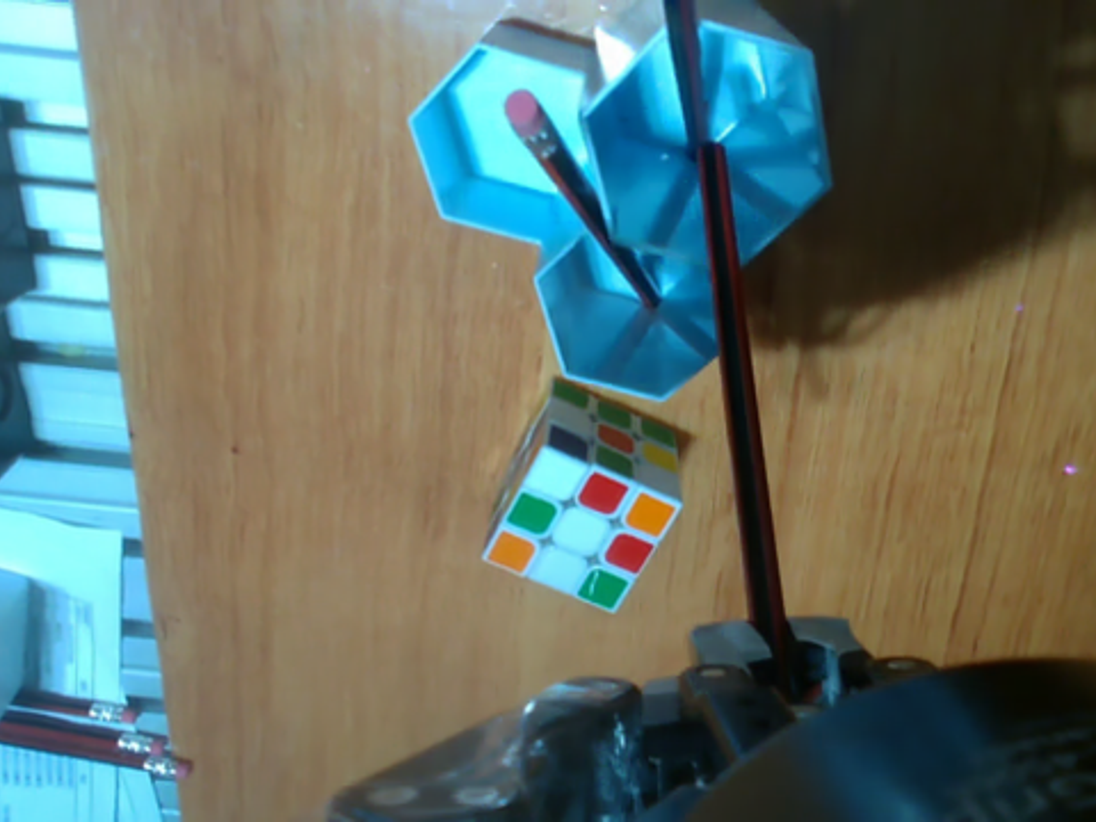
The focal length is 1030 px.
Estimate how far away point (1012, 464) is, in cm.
41.7
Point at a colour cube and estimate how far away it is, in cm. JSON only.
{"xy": [587, 505], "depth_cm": 36.6}
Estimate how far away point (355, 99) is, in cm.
35.9
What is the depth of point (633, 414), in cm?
40.8
